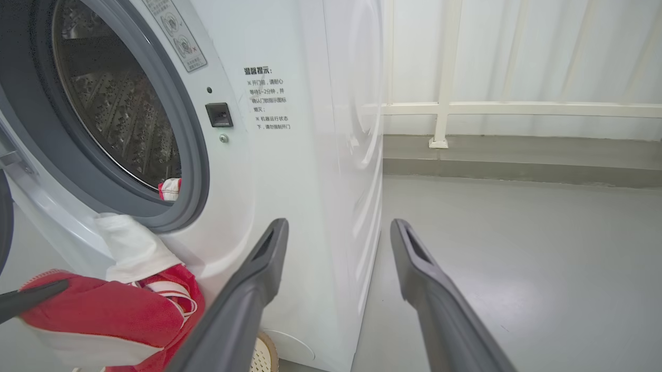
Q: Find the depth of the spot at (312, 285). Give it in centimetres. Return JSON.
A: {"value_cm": 29.9}
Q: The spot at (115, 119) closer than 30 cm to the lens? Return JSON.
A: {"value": false}
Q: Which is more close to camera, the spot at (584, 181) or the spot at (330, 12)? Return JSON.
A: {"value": "spot at (330, 12)"}
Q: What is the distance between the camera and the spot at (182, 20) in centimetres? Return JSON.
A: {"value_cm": 19.3}
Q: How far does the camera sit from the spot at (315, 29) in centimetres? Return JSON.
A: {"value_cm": 17.4}
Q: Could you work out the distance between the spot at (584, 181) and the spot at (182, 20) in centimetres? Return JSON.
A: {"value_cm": 113.1}
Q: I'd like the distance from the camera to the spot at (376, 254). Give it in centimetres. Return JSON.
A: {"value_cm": 64.2}
